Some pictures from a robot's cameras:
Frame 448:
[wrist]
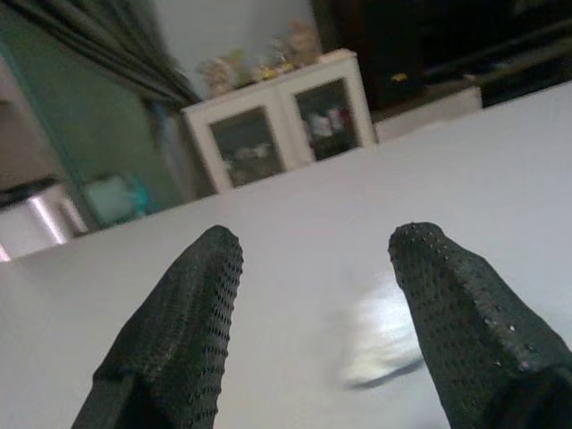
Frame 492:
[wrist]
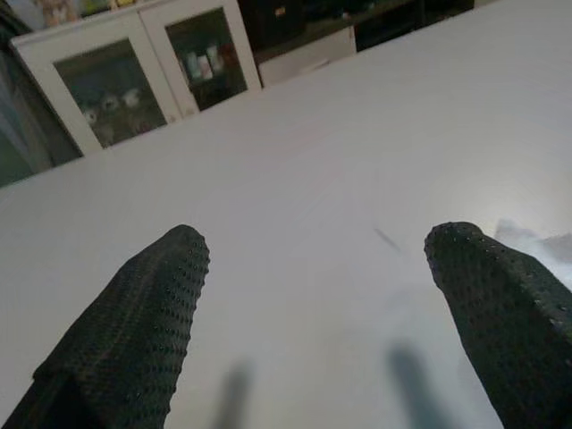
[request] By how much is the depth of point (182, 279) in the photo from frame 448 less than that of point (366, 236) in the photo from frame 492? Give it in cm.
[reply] 16.5 centimetres.
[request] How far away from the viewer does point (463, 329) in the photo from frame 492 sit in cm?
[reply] About 8.5 centimetres.
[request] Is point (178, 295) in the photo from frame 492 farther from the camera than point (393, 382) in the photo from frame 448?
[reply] No.
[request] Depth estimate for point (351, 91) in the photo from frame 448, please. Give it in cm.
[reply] About 120.2 centimetres.
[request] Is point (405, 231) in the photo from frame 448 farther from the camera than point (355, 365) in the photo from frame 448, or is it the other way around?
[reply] Point (355, 365) in the photo from frame 448.
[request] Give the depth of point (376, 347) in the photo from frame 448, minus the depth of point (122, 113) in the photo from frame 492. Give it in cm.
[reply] -79.6 centimetres.
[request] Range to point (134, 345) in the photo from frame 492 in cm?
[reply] About 6.2 centimetres.
